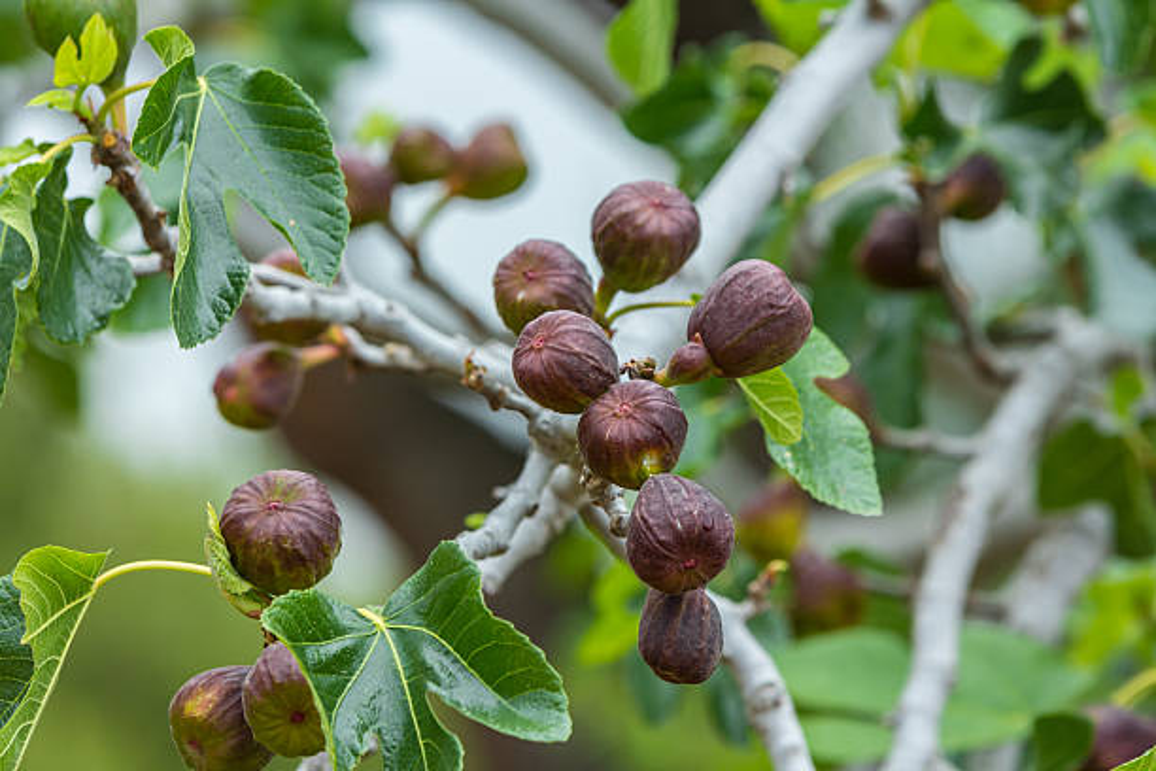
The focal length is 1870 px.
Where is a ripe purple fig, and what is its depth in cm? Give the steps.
Pixel: (282, 530)
Edge pixels: (263, 473), (303, 588)
Apparent size = √((303 − 263)² + (588 − 473)²) = 122 px
Physical size ≈ 4.3 cm
Distance = focal length × physical size ÷ apparent size = 1870 × 4.3 ÷ 122 = 65.9 cm
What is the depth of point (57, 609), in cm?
66.3
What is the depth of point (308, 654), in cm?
60.7
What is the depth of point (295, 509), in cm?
65.9
